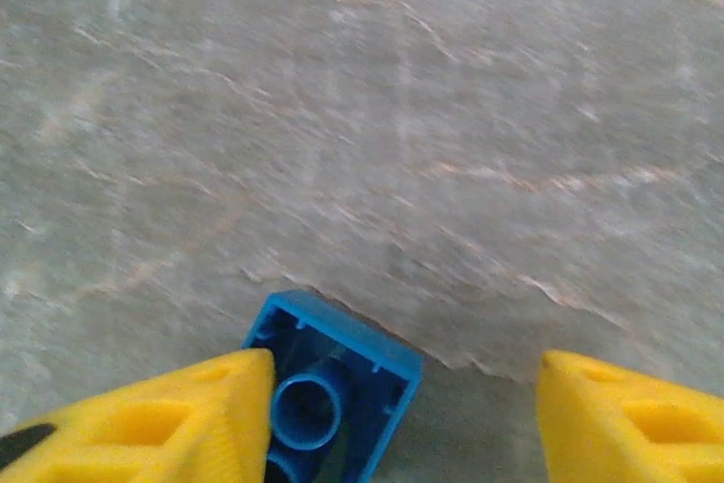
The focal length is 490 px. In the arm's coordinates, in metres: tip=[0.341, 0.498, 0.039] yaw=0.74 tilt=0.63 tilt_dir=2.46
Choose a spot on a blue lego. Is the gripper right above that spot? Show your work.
Blue lego: at (346, 379)
Spot straight below the gripper: (408, 374)
Offset right in the picture ≈ -0.013 m
Offset up in the picture ≈ -0.002 m
Picture right, in the arm's axes = (cos(yaw), sin(yaw)) = (cos(0.74), sin(0.74)) = (0.738, 0.674)
Picture up, in the arm's axes = (-sin(yaw), cos(yaw)) = (-0.674, 0.738)
Move = offset right · picture right + offset up · picture up = -0.013 · (0.738, 0.674) + (-0.002) · (-0.674, 0.738) = (-0.008, -0.010) m
Target = tip + move = (0.341, 0.498) + (-0.008, -0.010) = (0.333, 0.488) m
Length of the move = √((-0.008)² + (-0.010)²) = 0.013 m
Lined up (within 0.02 m)? 0.013 < 0.02, so yes
